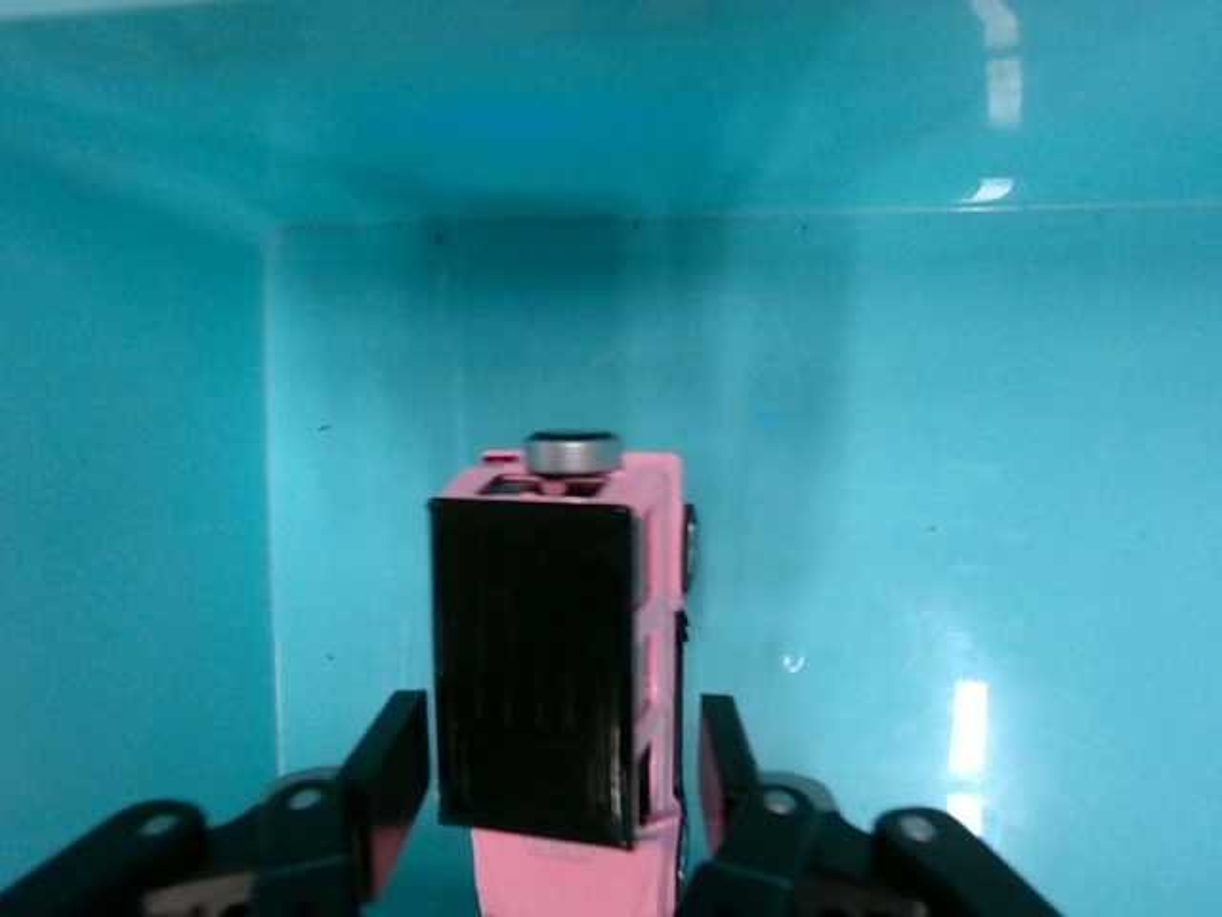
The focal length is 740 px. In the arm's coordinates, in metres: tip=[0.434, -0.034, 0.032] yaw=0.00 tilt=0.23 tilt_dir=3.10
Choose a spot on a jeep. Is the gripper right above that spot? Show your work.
Jeep: at (554, 671)
Where the gripper would land: (567, 730)
Error right in the picture ≈ 0.006 m
Error up in the picture ≈ 0.024 m
Picture right, in the arm's axes = (cos(yaw), sin(yaw)) = (cos(0.00), sin(0.00)) = (1.000, 0.000)
Picture up, in the arm's axes = (-sin(yaw), cos(yaw)) = (0.000, 1.000)
Move = error right · picture right + error up · picture up = 0.006 · (1.000, 0.000) + 0.024 · (0.000, 1.000) = (0.006, 0.024) m
Goal = tip + move = (0.434, -0.034) + (0.006, 0.024) = (0.440, -0.010) m
Distance to move = √(0.006² + 0.024²) = 0.025 m
Lined up (within 0.02 m)? 0.025 ≥ 0.02, so no
